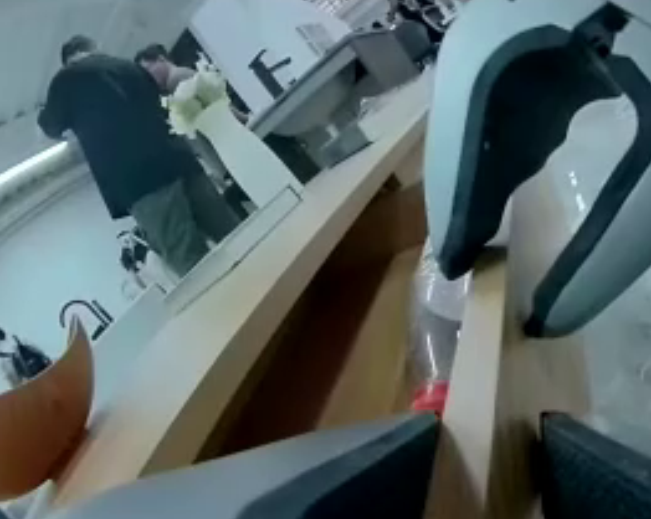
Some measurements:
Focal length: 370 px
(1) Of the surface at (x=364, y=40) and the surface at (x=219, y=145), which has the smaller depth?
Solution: the surface at (x=219, y=145)
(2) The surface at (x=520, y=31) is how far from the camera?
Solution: around 0.087m
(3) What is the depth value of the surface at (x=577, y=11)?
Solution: around 0.072m
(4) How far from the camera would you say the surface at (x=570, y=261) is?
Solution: around 0.090m
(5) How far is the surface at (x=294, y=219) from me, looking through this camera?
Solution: around 0.416m
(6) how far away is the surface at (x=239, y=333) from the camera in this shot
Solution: around 0.183m
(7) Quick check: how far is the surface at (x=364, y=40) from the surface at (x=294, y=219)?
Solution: around 1.116m
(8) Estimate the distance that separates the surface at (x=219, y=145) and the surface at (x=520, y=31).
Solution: around 0.704m
